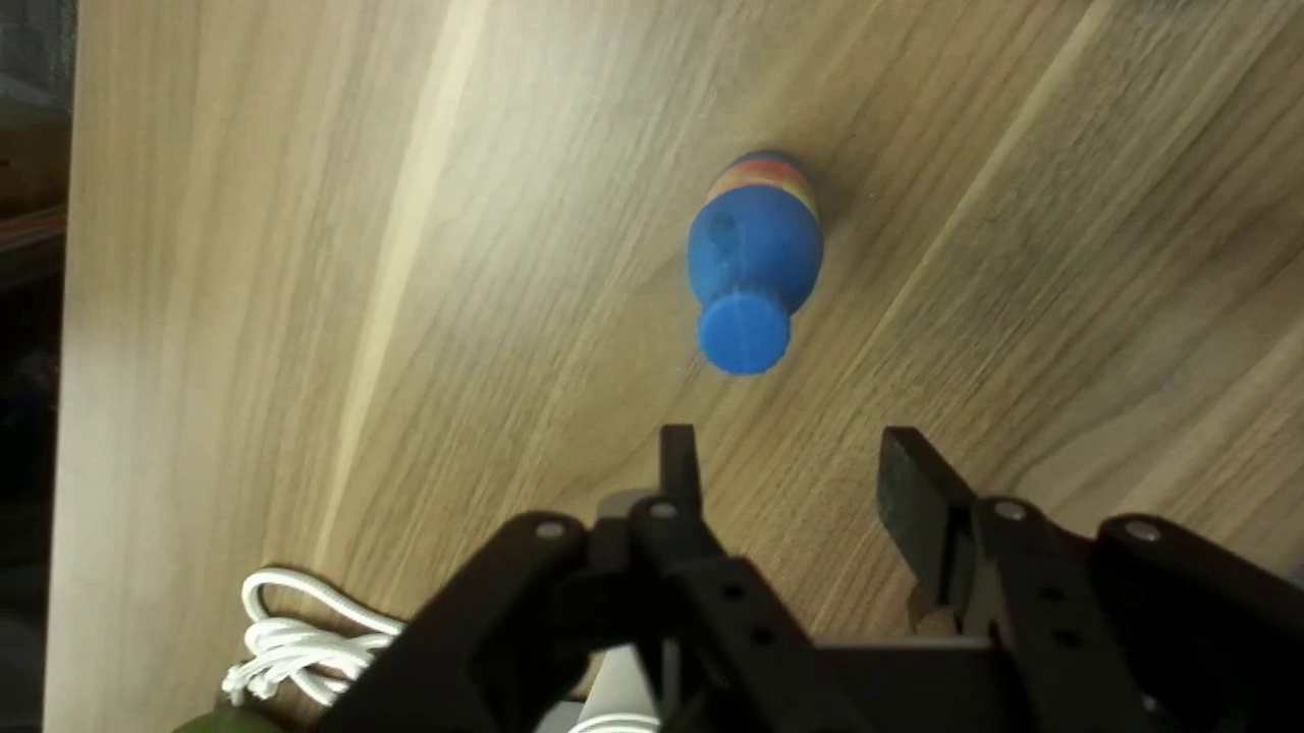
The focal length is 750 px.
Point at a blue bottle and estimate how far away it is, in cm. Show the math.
Pixel: (756, 250)
Edges: (687, 263), (821, 263)
Size in pixels = 821 - 687 = 134 px
True size ≈ 3.1 cm
Distance from the camera = focal length × true size / size in pixels = 750 × 3.1 / 134 = 17.4 cm
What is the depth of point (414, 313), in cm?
27.5
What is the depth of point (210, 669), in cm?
38.8
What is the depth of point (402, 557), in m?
0.329
